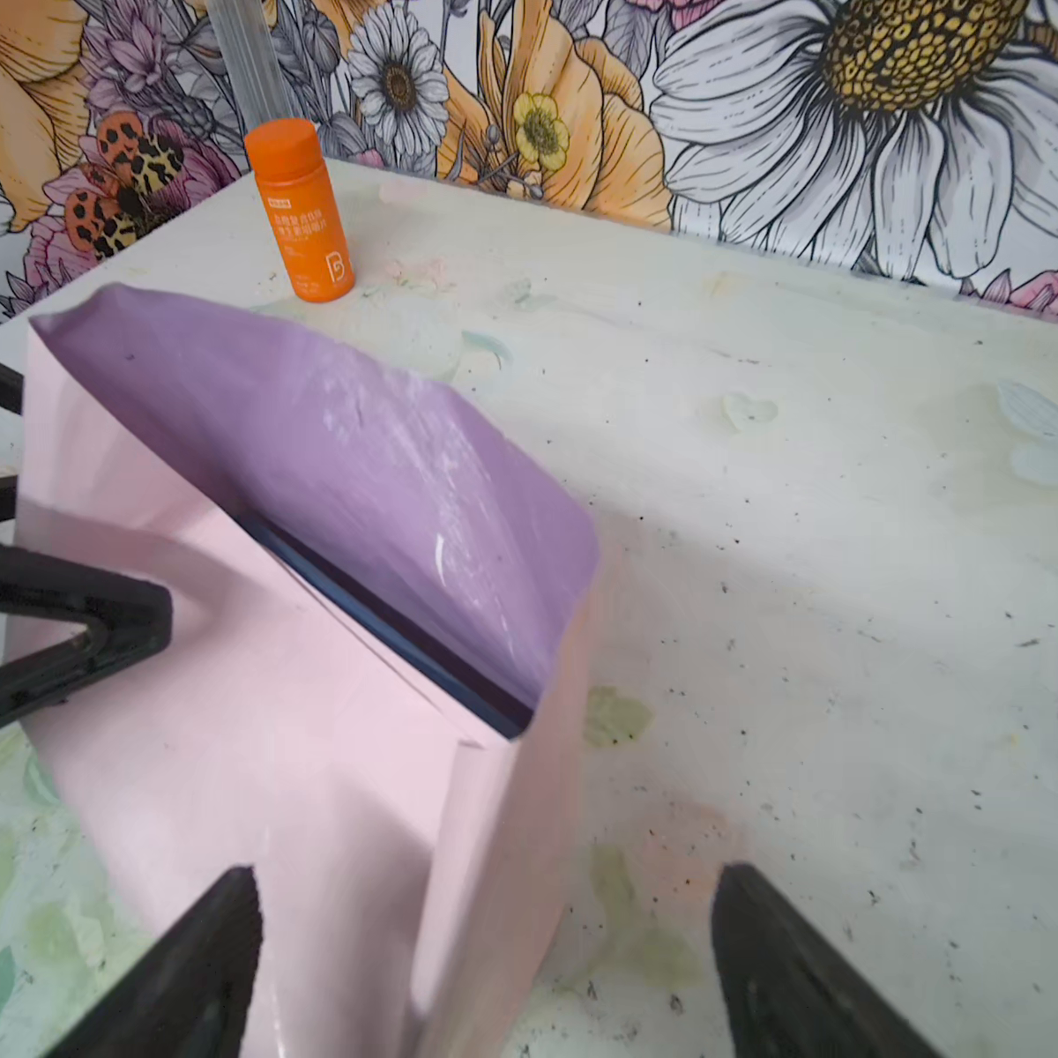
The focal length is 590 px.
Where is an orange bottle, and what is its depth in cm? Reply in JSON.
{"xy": [283, 148], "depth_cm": 41.1}
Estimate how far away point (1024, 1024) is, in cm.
20.0
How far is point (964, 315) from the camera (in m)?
0.41
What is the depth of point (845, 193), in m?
0.45
